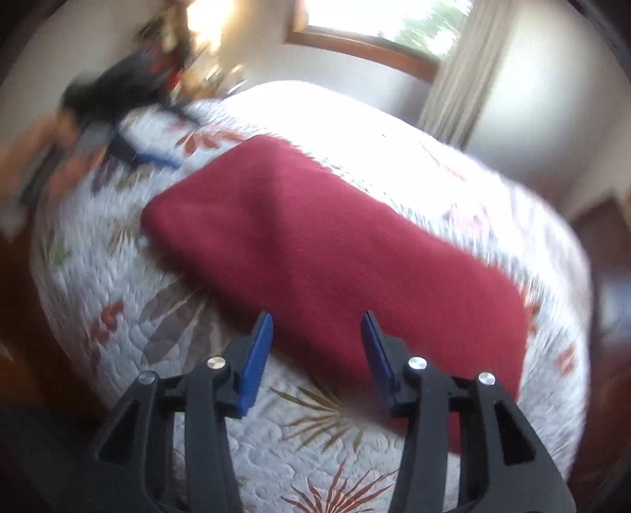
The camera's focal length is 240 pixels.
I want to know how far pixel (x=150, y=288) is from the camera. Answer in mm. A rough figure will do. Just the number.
190
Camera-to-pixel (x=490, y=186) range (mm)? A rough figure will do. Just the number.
782
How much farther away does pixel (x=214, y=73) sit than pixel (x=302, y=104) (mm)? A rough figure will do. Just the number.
920
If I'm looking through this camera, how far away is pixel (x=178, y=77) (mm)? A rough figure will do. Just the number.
1460
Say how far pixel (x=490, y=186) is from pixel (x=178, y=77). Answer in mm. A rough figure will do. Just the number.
2495
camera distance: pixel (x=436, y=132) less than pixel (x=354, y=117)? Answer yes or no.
No.
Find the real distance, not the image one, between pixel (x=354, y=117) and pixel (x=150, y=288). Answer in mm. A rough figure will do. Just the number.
1089
